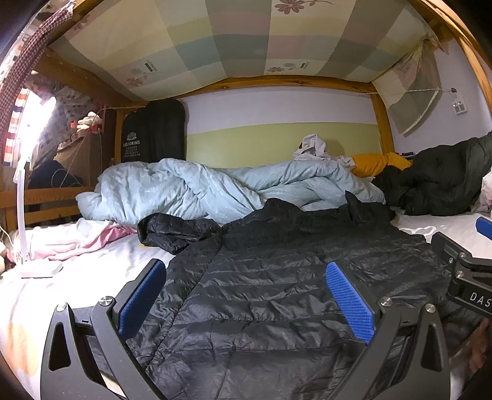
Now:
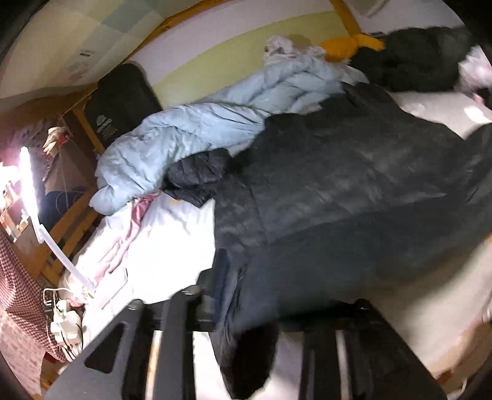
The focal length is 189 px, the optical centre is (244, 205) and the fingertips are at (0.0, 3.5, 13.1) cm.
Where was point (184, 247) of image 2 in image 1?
[115, 285]
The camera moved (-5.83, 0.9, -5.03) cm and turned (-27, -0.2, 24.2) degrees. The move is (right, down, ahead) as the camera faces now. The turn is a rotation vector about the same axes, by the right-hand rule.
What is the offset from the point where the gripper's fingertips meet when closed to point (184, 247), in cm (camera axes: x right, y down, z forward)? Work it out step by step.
Match in image 1: (115, 285)
Lens distortion: too large to triangulate
Depth ≈ 36.4 cm
Right of the camera ≈ -12.2 cm
Down from the camera ≈ 8.7 cm
From the fingertips = (right, down, depth) − fingertips = (-12.2, 8.7, 36.4) − (0.0, 3.5, 13.1) = (-12.2, 5.2, 23.3) cm
Would the fingertips close on that exact spot? no
